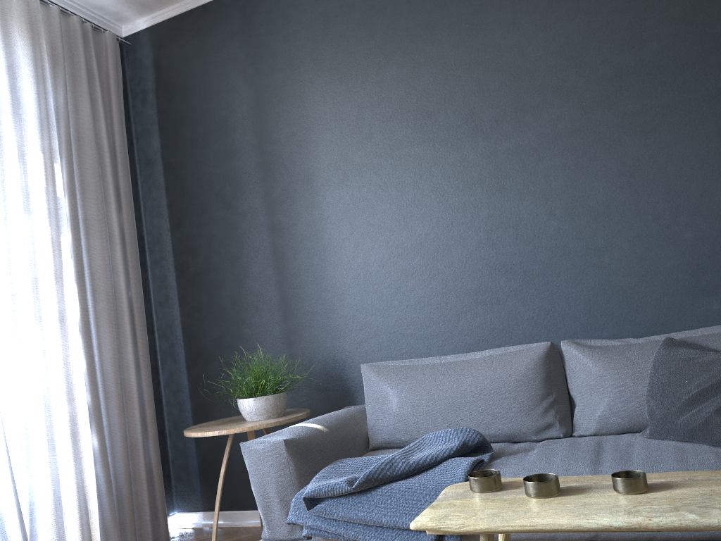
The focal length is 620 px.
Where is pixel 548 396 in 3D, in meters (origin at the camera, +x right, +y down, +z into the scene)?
(0.74, 0.46, 2.48)

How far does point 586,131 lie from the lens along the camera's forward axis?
2758mm

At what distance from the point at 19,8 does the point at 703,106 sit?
10.2 ft

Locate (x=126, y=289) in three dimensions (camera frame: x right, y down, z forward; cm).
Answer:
(-120, 5, 320)

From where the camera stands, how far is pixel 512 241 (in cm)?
287

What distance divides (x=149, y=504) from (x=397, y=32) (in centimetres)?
266

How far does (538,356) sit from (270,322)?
149 centimetres

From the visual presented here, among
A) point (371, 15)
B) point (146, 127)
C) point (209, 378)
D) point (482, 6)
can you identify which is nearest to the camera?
point (482, 6)

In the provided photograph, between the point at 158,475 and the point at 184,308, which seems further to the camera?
the point at 184,308

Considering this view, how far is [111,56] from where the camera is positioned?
134 inches

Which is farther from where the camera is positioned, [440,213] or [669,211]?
[440,213]

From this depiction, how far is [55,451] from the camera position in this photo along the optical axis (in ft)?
8.83

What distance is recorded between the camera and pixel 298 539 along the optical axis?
227 cm

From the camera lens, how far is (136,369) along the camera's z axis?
125 inches

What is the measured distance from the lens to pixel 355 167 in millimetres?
3196

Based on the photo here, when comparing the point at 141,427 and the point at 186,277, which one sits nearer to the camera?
the point at 141,427

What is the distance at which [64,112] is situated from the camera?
3.05m

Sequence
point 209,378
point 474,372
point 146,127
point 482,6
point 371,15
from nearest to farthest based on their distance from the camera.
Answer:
point 474,372, point 482,6, point 371,15, point 209,378, point 146,127

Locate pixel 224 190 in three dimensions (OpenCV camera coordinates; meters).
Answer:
(-0.77, -0.51, 3.51)

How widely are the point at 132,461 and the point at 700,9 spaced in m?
3.30

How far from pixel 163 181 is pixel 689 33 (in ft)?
9.16

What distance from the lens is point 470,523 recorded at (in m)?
1.17

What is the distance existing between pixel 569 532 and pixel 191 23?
3454 mm
